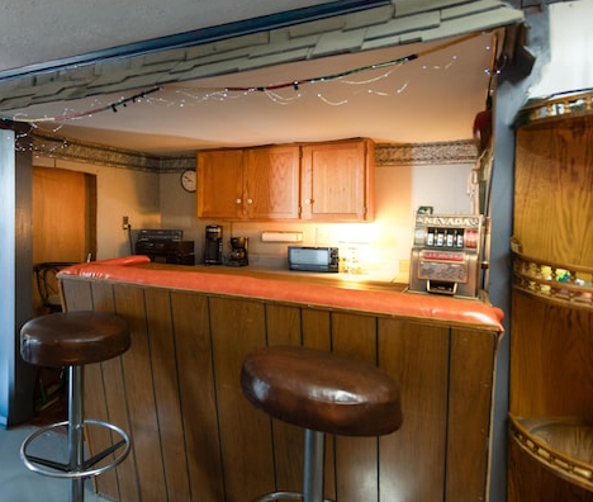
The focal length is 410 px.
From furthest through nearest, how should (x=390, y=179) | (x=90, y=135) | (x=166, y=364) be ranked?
(x=390, y=179), (x=90, y=135), (x=166, y=364)

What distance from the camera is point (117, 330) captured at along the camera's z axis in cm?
160

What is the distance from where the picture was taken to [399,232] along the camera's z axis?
4014mm

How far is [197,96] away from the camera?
2.25 meters

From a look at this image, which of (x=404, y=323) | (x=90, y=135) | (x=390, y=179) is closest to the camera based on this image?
(x=404, y=323)

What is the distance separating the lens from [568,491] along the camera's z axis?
1518 millimetres

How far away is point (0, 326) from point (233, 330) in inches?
77.9

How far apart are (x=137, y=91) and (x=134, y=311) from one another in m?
1.14

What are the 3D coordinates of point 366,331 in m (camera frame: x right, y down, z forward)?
(0.23, 0.27, 1.46)

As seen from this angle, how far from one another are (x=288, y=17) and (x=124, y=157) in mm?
3206

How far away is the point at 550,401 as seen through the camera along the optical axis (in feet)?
4.91

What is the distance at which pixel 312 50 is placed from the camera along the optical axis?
61.3 inches

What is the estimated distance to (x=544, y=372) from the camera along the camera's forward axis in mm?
1485

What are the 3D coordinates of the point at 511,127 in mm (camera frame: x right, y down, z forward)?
(697, -409, 1395)

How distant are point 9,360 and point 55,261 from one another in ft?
3.84

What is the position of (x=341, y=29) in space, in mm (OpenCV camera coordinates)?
(170, -847, 1537)

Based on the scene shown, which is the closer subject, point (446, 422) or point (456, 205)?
point (446, 422)

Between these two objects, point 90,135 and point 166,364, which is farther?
point 90,135

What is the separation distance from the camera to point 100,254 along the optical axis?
3982 mm

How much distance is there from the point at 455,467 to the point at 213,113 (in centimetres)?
225

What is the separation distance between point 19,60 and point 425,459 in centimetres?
263

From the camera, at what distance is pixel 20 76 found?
7.23ft
